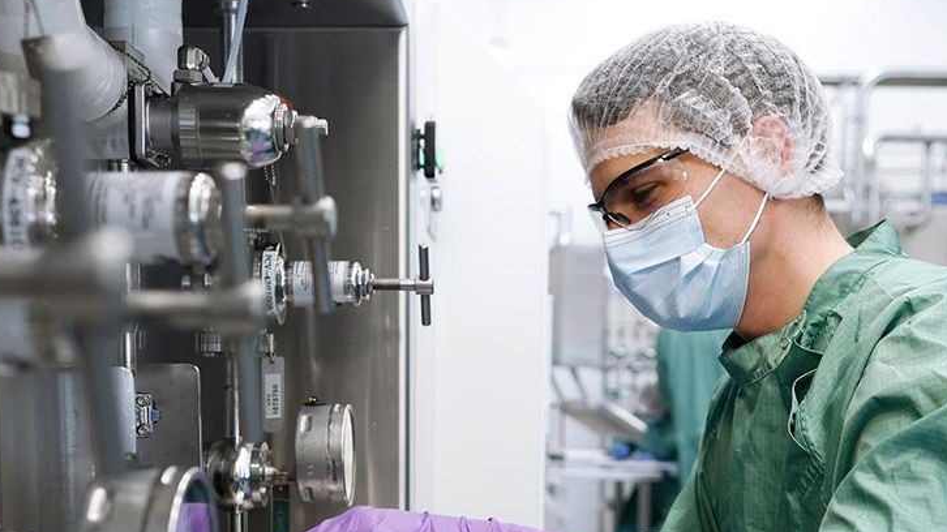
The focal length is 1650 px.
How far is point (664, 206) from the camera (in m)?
1.157
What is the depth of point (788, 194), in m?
1.167
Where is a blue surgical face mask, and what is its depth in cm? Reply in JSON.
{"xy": [681, 266], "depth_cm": 115.8}
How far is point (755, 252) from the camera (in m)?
1.173
